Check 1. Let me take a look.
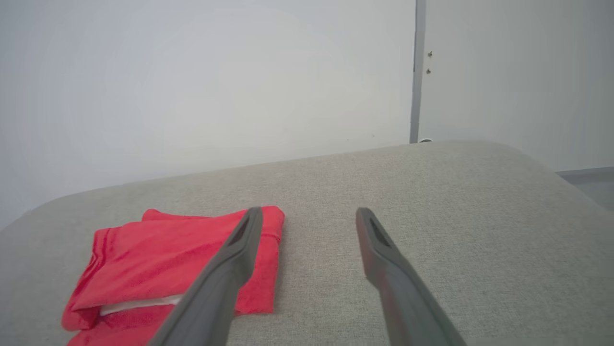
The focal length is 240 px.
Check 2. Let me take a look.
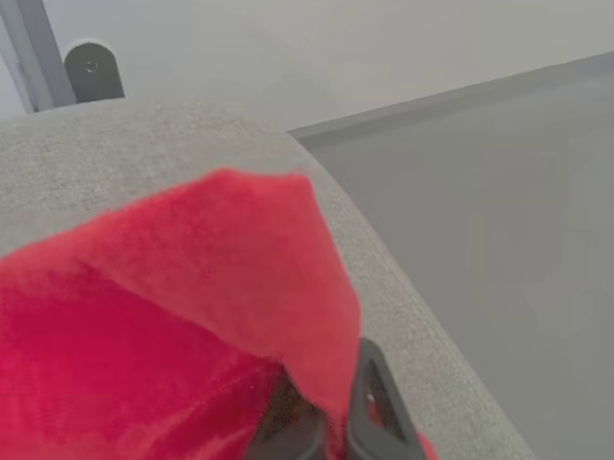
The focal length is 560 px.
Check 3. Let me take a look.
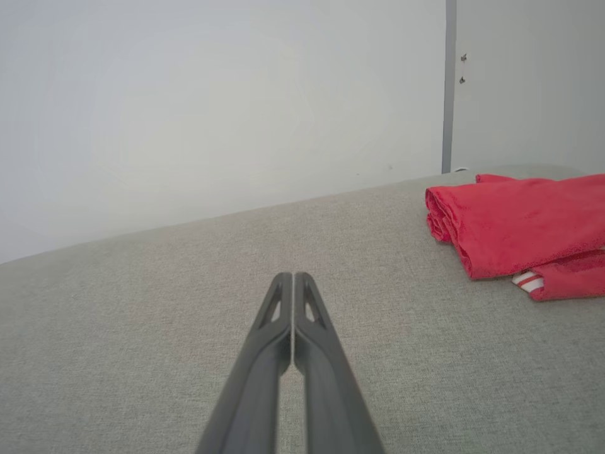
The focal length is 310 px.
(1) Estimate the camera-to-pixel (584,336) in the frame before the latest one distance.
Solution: Its depth is about 57.6 centimetres.
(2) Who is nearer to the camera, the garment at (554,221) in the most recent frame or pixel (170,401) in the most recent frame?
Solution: It's pixel (170,401) in the most recent frame.
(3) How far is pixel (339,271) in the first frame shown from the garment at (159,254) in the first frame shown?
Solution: 17.7 centimetres
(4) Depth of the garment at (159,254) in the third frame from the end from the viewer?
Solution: 22.9 centimetres, roughly.
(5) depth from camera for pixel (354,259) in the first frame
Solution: Its depth is about 23.6 centimetres.
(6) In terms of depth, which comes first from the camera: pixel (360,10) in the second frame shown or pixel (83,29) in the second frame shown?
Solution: Looks like pixel (83,29) in the second frame shown.
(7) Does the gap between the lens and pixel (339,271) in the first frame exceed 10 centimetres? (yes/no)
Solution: Yes.
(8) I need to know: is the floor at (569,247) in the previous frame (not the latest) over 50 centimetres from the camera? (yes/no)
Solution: Yes.
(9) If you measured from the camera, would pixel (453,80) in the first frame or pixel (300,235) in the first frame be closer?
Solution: Pixel (300,235) in the first frame is nearer the lens.
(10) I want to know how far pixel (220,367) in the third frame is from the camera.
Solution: The camera is 24.2 centimetres from pixel (220,367) in the third frame.
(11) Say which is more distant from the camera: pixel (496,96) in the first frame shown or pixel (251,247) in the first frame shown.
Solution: It's pixel (496,96) in the first frame shown.
